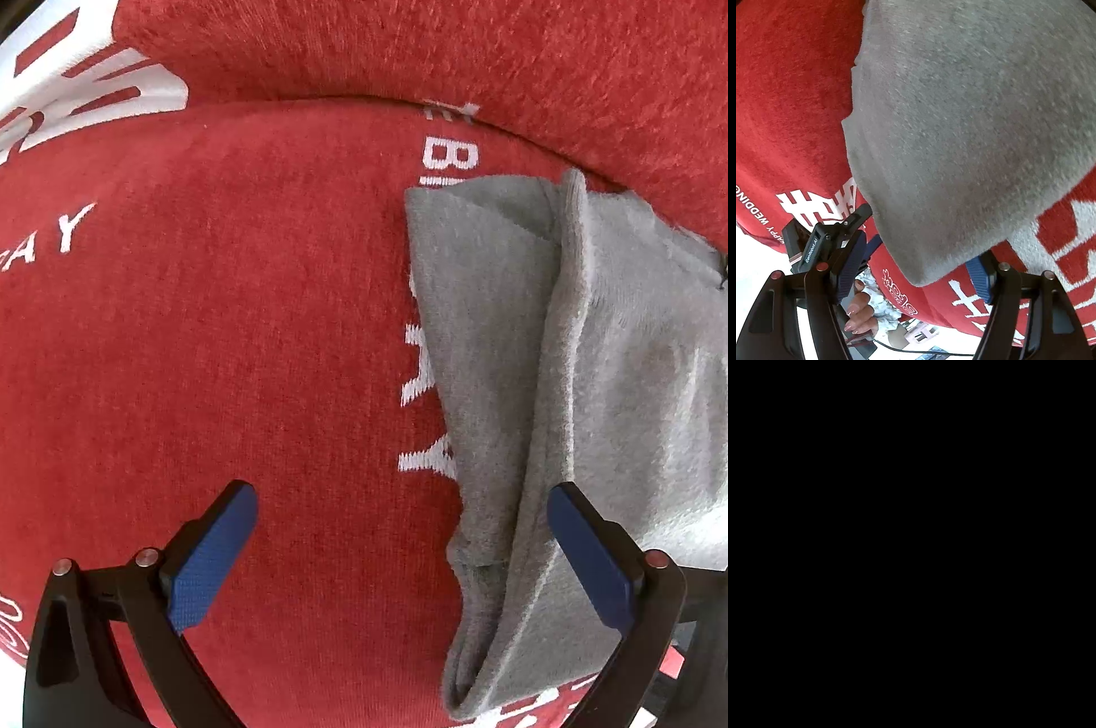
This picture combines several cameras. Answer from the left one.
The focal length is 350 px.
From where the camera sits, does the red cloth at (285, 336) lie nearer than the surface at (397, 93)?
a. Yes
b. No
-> a
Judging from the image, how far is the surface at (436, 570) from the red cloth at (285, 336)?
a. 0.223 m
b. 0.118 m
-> b
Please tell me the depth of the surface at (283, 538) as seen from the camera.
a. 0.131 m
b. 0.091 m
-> a
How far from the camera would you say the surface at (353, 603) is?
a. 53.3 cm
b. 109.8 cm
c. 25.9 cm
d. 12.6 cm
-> d
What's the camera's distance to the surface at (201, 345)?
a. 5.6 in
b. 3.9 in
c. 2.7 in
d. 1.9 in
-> a
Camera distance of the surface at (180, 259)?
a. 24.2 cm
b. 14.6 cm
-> b
